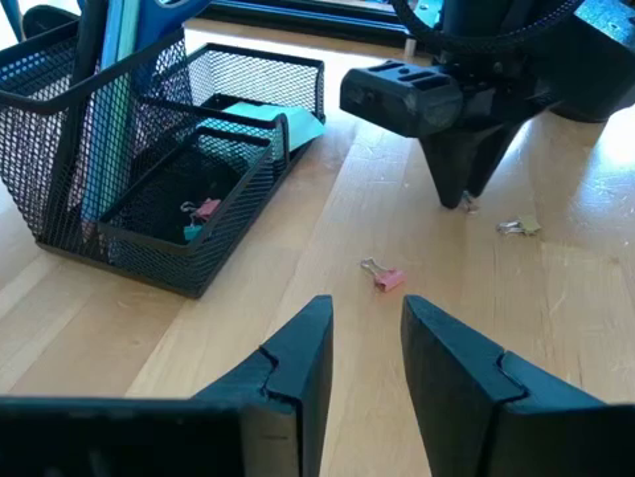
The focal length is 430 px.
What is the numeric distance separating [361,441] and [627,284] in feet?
0.609

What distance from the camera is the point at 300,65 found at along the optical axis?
332 mm

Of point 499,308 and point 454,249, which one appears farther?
point 454,249

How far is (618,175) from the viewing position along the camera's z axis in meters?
0.326

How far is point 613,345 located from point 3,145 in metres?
0.311

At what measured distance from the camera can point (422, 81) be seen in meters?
0.217

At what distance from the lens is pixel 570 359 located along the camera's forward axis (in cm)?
20.6

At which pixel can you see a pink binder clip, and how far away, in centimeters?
[382,276], 24.2 centimeters

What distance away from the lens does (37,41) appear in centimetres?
21.4

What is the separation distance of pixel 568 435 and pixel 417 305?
56mm

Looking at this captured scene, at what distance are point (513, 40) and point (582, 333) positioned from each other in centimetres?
15.3

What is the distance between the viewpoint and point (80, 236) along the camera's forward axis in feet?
0.757

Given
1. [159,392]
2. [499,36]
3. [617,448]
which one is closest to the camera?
[617,448]

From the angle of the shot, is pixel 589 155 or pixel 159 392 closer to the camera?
pixel 159 392

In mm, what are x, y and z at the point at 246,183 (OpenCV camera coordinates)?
(-40, -31, 244)

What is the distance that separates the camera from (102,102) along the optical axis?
0.204 metres

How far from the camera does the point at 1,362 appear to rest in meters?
0.196

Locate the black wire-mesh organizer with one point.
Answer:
(151, 158)

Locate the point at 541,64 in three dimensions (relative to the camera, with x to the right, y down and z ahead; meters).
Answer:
(0.115, -0.089, 0.216)
